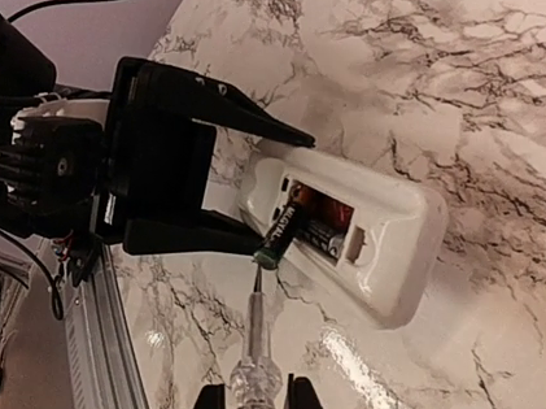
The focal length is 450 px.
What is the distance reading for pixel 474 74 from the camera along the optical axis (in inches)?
7.57

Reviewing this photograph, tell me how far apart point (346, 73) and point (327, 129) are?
0.039 metres

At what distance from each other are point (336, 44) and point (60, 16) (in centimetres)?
52.5

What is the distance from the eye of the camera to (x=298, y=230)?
178 mm

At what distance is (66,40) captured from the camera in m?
0.624

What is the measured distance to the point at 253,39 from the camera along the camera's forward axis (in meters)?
0.383

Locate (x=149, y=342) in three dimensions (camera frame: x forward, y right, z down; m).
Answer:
(0.333, -0.096, 0.109)

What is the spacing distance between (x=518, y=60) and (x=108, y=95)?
0.748 ft

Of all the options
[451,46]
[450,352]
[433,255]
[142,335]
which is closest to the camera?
[433,255]

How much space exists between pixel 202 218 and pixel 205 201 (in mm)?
105

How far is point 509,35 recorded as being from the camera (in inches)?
7.16

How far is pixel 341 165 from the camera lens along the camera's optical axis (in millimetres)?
167

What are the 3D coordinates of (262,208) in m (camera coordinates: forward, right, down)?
(0.207, -0.005, 0.002)

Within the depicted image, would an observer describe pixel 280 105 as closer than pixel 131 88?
No

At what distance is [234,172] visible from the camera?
32.6 cm

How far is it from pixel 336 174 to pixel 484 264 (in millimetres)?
69

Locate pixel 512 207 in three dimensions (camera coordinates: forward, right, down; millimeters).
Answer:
(160, 95, 2)

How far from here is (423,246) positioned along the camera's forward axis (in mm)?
130

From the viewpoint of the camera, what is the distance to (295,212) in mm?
178

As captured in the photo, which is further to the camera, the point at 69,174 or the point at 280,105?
the point at 280,105

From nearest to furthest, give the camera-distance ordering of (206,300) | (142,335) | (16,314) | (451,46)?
(451,46) < (206,300) < (142,335) < (16,314)

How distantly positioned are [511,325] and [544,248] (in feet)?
0.099

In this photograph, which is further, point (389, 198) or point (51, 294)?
point (51, 294)
